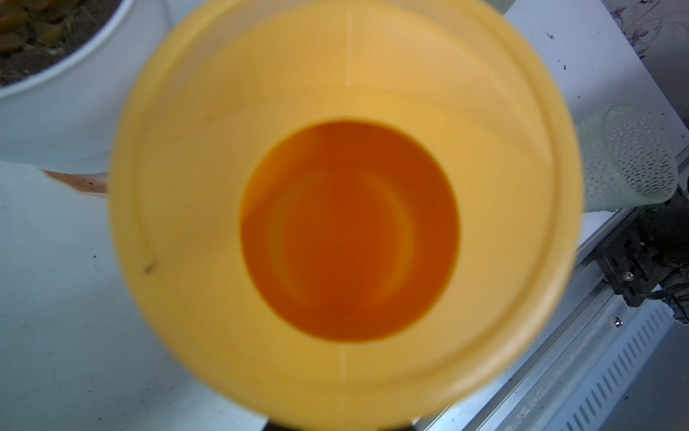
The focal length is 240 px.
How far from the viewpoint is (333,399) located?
0.05m

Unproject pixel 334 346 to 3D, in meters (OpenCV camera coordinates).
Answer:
(-0.001, 0.029, 0.057)

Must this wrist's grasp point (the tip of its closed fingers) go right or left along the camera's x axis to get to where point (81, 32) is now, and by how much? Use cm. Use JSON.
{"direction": "left", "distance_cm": 11.3}

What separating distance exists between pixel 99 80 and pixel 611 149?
0.987 feet

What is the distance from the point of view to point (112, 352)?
0.533 ft

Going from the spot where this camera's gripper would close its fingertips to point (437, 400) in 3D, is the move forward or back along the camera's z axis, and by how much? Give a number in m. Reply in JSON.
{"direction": "back", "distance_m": 0.041}

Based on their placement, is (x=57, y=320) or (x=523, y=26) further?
(x=523, y=26)

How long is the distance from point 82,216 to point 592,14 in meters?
0.70

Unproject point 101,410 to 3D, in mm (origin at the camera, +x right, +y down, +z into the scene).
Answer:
(-154, 119, 155)

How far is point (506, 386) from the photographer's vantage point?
0.740ft

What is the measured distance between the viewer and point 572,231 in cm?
6.4

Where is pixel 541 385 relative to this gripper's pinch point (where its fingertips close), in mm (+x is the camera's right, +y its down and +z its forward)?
(194, 106, 138)

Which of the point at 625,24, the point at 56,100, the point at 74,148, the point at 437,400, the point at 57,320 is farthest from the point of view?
the point at 625,24

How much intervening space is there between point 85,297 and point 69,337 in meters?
0.02

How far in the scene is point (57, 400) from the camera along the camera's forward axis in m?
0.15

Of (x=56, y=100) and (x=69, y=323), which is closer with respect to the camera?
(x=56, y=100)

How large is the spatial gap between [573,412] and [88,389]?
1.326 feet

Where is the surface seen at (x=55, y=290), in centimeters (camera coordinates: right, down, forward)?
(-19.2, 4.9, 16.2)

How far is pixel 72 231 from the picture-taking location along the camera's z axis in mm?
171

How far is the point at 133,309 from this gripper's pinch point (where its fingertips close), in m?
0.16

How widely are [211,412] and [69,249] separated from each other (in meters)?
0.15

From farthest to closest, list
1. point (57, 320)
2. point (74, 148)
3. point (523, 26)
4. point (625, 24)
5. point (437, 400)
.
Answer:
point (625, 24) > point (523, 26) > point (57, 320) > point (74, 148) > point (437, 400)

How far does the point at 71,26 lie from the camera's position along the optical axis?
10.5 cm

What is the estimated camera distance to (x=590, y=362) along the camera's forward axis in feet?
0.82

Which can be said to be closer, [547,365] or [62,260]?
[62,260]

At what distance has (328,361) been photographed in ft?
0.18
